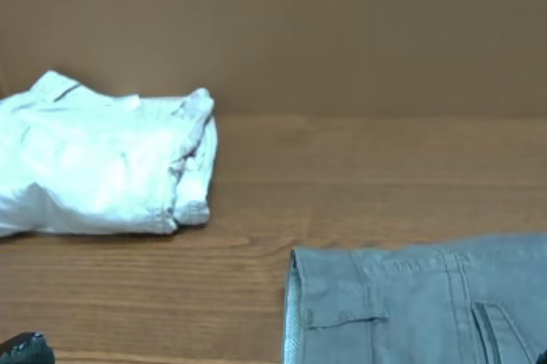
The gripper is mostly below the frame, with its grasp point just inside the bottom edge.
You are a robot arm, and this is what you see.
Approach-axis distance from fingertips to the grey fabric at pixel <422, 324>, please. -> About 162 mm.
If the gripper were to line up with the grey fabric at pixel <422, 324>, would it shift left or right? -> Right, no doubt.
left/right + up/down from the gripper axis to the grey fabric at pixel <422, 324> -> The gripper should go 75 mm right and 135 mm down.
